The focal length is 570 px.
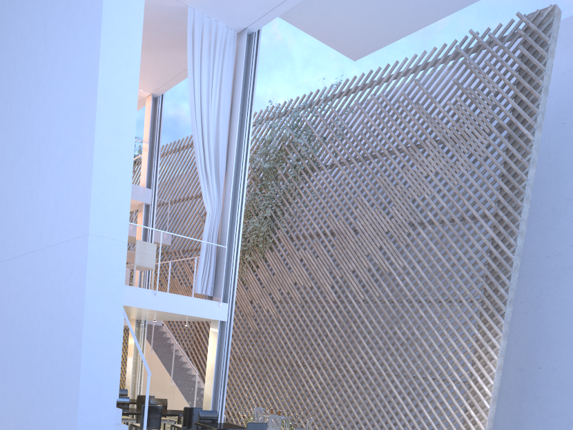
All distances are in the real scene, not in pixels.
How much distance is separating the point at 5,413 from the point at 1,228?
4.29ft

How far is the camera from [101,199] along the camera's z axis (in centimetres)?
284

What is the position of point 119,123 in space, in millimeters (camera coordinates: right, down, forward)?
(-773, -393, 2962)

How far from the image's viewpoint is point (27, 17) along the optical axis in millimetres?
4098

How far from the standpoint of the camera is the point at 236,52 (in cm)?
600

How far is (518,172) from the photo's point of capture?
566 cm

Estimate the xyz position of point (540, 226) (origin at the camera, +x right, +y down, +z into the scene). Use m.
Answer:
(2.64, 0.14, 6.44)

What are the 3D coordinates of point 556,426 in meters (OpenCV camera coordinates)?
(2.76, 2.03, 5.54)

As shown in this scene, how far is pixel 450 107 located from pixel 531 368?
107 inches

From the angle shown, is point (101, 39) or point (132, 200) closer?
point (101, 39)

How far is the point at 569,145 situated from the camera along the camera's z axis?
256 inches

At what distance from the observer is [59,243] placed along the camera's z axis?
3.10 metres

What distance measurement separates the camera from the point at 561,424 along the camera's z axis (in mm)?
5509

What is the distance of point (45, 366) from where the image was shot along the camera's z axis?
3.04 metres

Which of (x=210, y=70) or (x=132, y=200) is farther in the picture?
(x=132, y=200)

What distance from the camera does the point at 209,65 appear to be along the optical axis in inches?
227

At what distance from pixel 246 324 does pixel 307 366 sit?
1.37m

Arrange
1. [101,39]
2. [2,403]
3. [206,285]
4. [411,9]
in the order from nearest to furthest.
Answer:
[101,39], [2,403], [206,285], [411,9]

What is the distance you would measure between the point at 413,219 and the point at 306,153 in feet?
6.20

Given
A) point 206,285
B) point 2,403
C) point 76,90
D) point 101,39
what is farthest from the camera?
point 206,285

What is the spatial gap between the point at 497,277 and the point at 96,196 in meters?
4.00

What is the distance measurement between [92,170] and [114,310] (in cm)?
63

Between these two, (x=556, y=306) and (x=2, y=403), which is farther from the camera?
(x=556, y=306)
